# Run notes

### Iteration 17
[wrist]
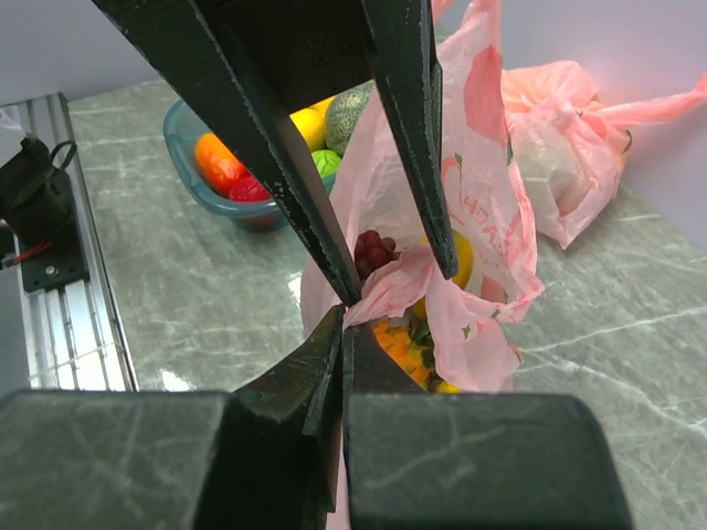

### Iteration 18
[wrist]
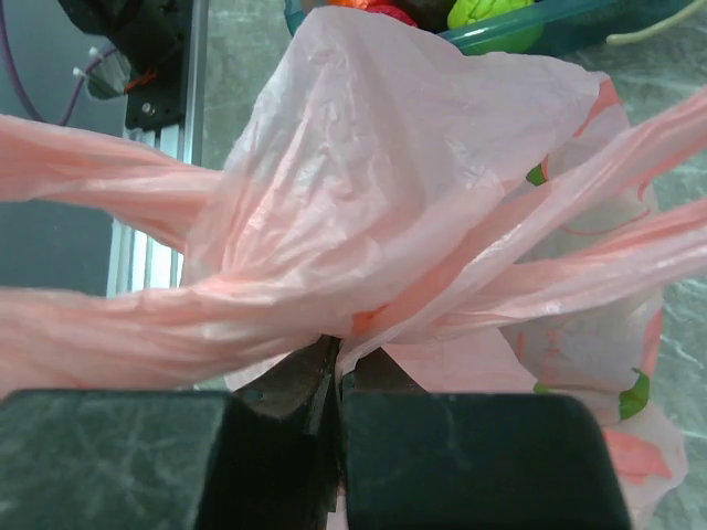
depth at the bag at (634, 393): 20 centimetres
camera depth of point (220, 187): 7 centimetres
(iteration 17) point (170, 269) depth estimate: 54 centimetres
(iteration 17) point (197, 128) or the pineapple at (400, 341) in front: the pineapple at (400, 341)
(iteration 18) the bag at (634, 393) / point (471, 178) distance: 17 centimetres
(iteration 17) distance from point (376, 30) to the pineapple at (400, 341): 33 centimetres
